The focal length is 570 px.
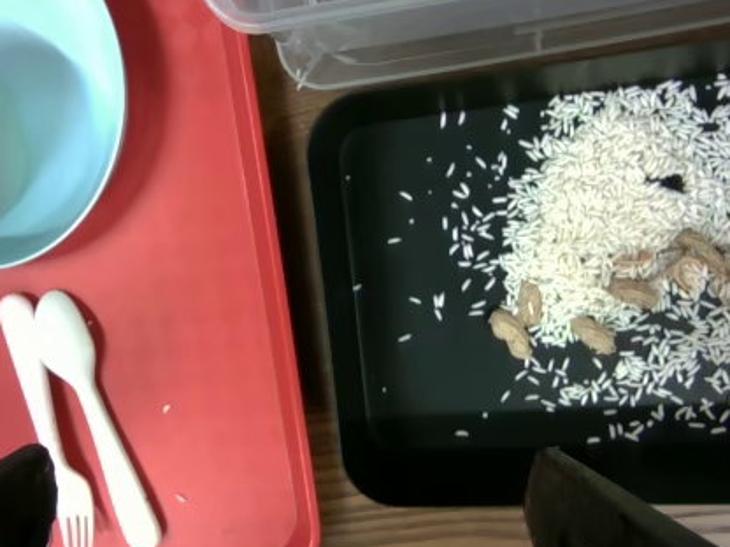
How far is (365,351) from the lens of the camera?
0.959 ft

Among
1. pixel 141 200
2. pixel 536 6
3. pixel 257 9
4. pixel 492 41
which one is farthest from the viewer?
pixel 141 200

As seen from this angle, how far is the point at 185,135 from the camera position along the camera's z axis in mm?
281

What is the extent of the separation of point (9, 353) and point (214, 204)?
155 millimetres

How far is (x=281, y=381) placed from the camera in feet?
0.961

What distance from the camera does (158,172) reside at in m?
0.285

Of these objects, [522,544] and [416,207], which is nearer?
[416,207]

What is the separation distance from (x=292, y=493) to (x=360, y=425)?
57mm

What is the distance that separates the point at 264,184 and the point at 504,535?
217 mm

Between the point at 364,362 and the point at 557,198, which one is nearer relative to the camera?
the point at 557,198

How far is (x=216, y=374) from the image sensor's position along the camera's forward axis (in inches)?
11.81

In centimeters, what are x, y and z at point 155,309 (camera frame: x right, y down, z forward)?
(-11.3, 2.0, 29.7)

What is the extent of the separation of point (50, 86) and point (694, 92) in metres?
0.306

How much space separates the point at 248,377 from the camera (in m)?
0.299

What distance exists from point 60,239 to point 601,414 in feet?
0.920

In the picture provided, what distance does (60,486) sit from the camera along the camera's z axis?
31.5 centimetres

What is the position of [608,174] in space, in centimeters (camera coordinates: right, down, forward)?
(10.7, -4.4, 26.8)

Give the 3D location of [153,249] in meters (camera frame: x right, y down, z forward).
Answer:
(-0.113, -0.013, 0.291)

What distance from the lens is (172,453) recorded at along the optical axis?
0.310m

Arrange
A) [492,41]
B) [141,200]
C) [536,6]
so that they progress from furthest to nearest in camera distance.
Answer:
[141,200], [492,41], [536,6]

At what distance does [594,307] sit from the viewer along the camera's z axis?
27.9cm

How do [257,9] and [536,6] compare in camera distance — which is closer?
[257,9]

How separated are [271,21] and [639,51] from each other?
0.166 m
